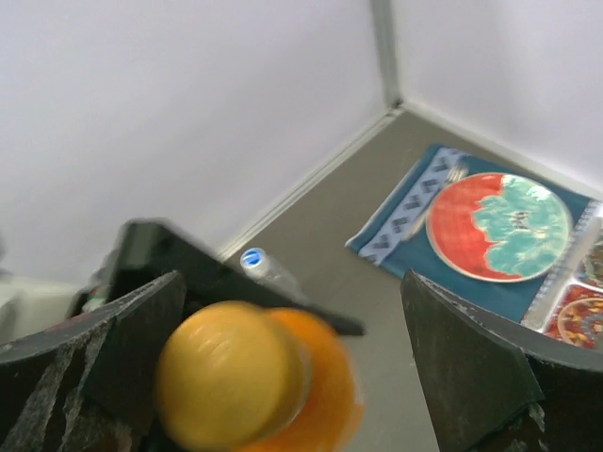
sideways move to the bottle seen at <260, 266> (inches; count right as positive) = -2.0
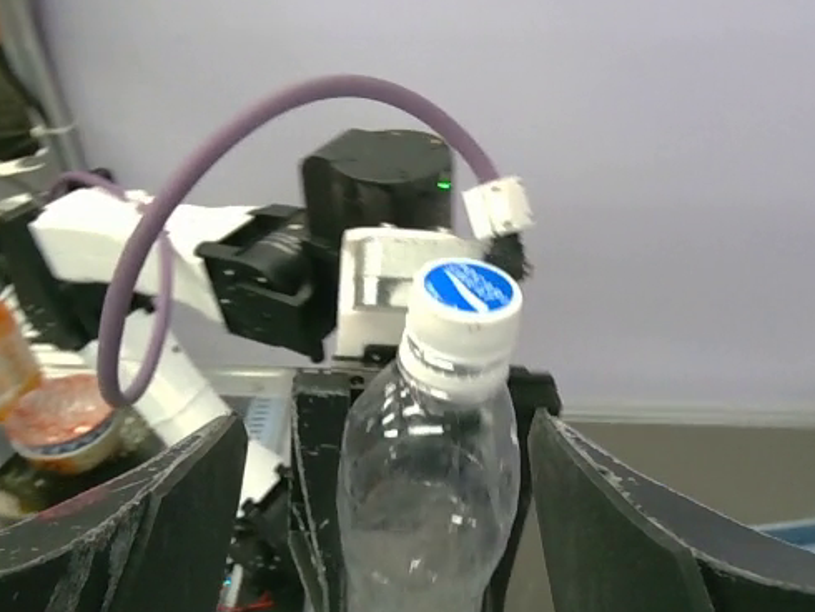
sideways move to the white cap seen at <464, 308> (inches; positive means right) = 0.8
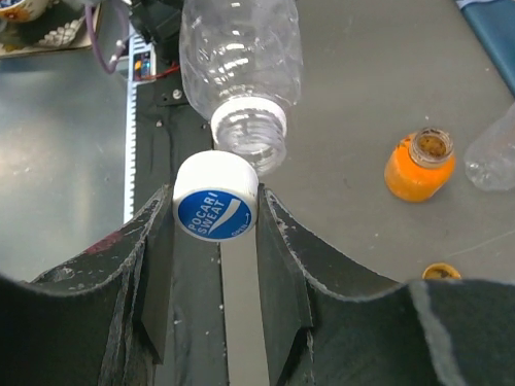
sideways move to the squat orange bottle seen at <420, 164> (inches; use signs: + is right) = 7.9
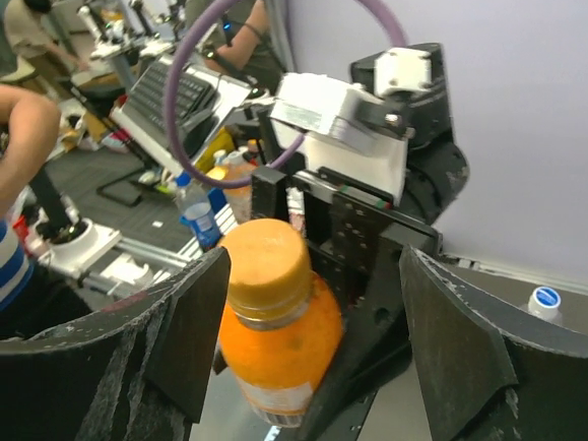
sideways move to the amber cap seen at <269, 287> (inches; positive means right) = -0.7
